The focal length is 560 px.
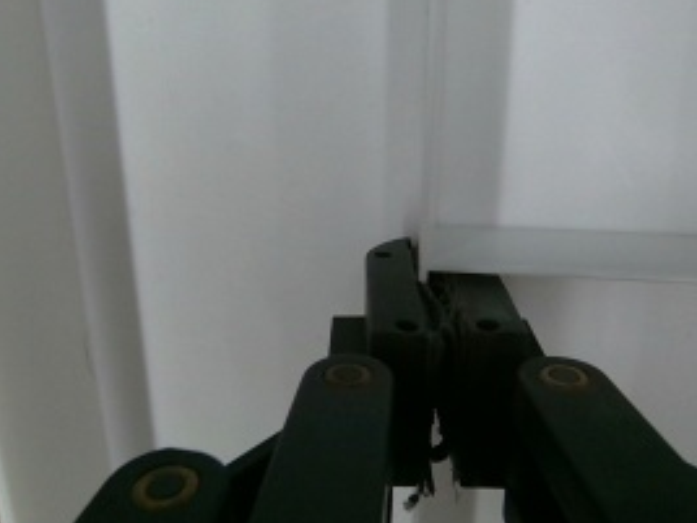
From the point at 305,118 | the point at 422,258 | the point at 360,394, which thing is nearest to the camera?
the point at 360,394

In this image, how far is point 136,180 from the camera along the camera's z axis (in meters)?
0.116

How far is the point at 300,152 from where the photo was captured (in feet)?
0.354

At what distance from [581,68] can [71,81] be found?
9.5 centimetres

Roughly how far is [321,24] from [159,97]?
3.5 centimetres

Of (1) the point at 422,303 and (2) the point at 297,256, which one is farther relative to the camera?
(2) the point at 297,256

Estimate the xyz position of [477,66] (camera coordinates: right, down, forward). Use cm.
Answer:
(2.2, -3.3, 9.5)

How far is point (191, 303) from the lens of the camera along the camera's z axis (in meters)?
0.121

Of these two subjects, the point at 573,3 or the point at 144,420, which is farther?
the point at 144,420

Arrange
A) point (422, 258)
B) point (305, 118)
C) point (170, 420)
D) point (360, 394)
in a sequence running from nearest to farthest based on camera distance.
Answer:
point (360, 394) < point (422, 258) < point (305, 118) < point (170, 420)

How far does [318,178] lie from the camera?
10.8cm

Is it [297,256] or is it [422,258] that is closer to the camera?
[422,258]

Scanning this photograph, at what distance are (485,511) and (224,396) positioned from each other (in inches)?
2.43

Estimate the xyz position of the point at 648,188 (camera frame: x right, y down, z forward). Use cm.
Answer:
(5.2, -1.3, 9.4)

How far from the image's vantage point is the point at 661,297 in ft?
0.330

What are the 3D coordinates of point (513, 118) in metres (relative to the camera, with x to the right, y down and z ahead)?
(0.029, -0.025, 0.096)

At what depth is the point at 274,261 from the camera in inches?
4.52

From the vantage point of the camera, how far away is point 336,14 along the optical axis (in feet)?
0.326

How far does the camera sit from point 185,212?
0.116 metres

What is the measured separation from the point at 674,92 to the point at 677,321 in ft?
0.135

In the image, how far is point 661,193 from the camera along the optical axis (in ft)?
0.309

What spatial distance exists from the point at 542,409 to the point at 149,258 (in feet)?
0.299
